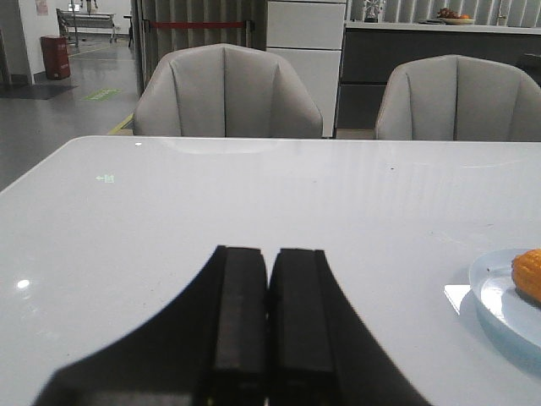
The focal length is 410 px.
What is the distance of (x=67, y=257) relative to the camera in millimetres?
455

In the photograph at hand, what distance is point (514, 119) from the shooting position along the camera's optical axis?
1067 millimetres

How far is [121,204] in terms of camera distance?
0.58 meters

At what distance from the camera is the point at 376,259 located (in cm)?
47.2

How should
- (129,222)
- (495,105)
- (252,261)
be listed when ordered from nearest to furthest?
(252,261)
(129,222)
(495,105)

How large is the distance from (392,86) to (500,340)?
824 mm

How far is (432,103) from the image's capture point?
1.10m

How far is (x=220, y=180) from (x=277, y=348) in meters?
0.60

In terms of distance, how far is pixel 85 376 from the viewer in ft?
0.20

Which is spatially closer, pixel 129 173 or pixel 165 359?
pixel 165 359

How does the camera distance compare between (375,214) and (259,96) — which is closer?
(375,214)

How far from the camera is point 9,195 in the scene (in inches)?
23.51

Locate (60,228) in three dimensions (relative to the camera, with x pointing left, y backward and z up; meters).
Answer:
(0.258, -0.512, -0.055)

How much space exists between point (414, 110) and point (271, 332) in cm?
109.5

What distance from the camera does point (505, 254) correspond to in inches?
18.14

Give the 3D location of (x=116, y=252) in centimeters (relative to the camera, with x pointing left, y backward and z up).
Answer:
(17.4, -46.7, -7.6)

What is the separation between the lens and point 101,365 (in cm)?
6.5

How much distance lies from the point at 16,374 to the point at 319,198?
1.398ft

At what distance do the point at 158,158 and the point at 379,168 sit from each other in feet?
1.33

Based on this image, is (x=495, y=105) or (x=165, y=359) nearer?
(x=165, y=359)

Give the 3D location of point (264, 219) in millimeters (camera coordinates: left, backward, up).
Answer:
(9, -553, -47)

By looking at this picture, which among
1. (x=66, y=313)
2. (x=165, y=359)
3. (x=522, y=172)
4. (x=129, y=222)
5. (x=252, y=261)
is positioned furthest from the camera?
(x=522, y=172)

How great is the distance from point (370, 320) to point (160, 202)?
34.0cm
